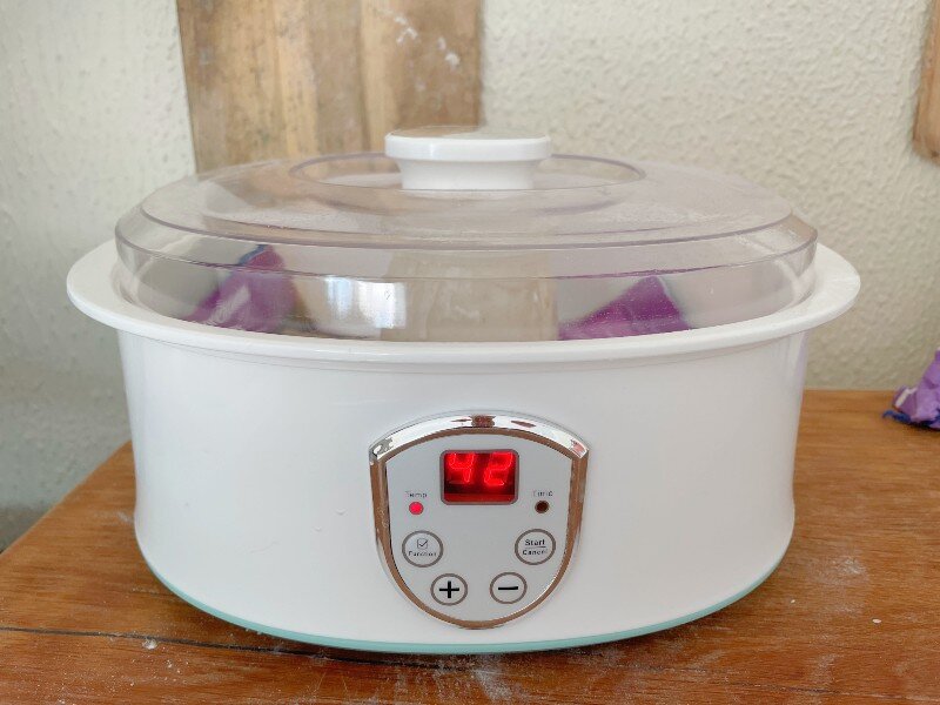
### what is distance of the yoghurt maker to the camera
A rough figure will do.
41 cm

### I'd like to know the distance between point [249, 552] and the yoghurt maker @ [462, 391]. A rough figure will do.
9 cm

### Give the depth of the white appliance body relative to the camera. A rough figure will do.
42 cm

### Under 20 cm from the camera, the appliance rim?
nope

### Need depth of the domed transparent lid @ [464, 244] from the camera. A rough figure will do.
43 cm

